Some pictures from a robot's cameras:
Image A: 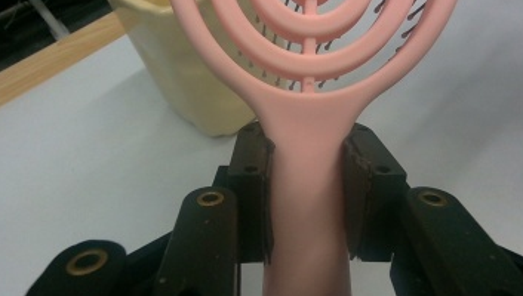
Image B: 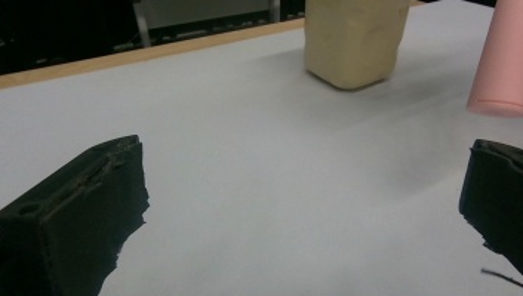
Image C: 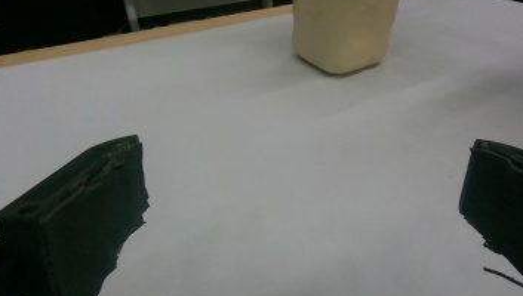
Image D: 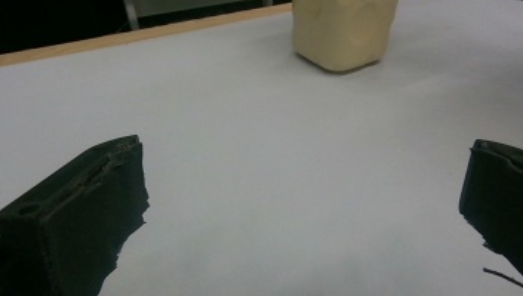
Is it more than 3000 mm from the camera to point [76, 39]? Nope.
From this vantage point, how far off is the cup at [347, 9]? 274 mm.
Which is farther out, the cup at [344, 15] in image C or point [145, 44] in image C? Point [145, 44] in image C.
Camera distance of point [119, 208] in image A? 227 mm.
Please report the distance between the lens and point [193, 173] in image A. 233 mm.
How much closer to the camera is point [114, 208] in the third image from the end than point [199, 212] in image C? 122 mm.
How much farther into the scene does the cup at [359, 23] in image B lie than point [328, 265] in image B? 100 mm.
